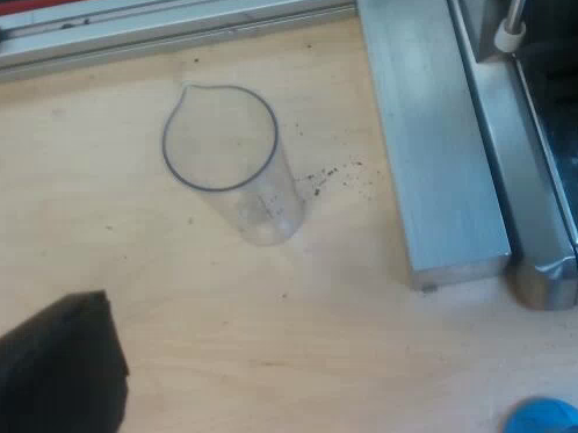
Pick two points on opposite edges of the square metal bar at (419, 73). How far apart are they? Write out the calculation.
True size ~ 5.0 cm
Edges: (374, 83), (462, 64)
Apparent size = sqrt((462 - 374)**2 + (83 - 64)**2) = 90 px
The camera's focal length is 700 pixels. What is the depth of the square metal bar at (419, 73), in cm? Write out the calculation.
Depth = focal length * true size / apparent size = 700 * 5.0 / 90 = 38.9 cm
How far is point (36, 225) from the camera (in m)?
0.425
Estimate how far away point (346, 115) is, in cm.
44.2
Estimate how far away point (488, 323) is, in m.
0.390
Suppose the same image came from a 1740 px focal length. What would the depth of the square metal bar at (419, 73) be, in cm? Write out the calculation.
Depth = focal length * true size / apparent size = 1740 * 5.0 / 90 = 96.7 cm
